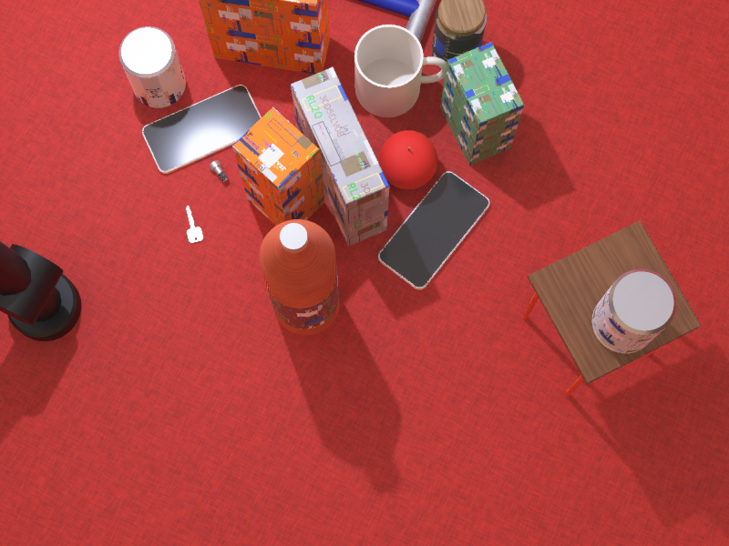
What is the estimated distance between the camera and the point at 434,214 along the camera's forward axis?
1.678 metres

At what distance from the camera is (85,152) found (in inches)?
67.33

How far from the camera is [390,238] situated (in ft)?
5.481

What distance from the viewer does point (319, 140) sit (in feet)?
4.984

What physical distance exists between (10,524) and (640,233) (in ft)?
2.845

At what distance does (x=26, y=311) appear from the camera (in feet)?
4.938

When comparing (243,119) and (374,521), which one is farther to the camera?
(243,119)

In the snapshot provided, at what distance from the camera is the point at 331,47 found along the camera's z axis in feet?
5.745

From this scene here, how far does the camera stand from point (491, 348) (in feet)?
5.377

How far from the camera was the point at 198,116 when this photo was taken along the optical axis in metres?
1.715

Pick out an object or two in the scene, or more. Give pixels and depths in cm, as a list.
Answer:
- box (280, 169): 148.7 cm
- phone (200, 128): 171.0 cm

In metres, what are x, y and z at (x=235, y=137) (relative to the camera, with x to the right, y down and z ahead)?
(-0.177, -0.186, 1.707)

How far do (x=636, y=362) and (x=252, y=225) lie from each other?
54.3 centimetres

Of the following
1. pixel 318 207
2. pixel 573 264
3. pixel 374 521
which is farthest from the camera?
pixel 318 207

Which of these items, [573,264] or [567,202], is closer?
[573,264]

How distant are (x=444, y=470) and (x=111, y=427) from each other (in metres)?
0.434

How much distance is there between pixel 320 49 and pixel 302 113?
14.9cm

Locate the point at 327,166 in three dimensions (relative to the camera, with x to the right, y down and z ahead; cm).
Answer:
(-4.5, -13.0, 152.4)
